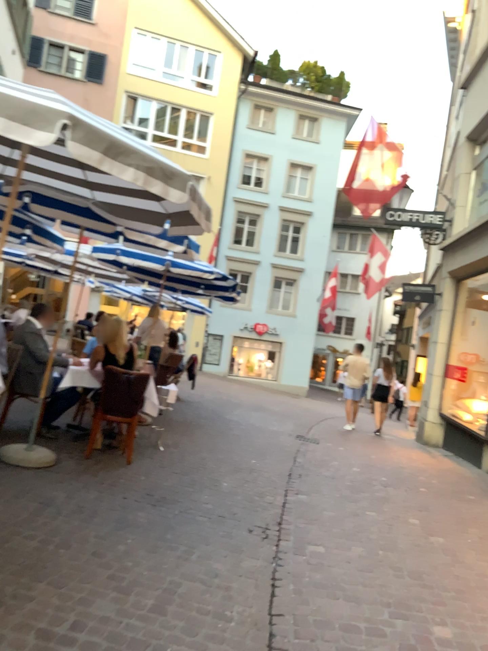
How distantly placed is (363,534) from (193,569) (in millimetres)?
1586

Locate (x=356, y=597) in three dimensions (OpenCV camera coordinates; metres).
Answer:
(0.63, 1.57, 3.06)

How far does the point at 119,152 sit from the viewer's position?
2105mm

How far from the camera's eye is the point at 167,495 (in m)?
4.28

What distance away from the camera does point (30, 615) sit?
7.73 feet

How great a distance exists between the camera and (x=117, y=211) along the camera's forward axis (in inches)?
145

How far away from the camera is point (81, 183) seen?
360 cm

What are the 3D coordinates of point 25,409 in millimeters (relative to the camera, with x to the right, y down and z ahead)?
(-1867, 780, 4668)

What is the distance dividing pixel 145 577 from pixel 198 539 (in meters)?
0.70

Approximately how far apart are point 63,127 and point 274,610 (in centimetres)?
250

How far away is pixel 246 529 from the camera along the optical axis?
3891mm

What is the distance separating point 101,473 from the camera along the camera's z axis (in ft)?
14.9

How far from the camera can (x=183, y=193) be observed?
2.36 meters

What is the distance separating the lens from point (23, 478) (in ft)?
13.5

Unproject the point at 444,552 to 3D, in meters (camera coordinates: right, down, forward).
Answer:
(1.47, 1.70, 3.96)

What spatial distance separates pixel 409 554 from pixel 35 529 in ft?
8.21
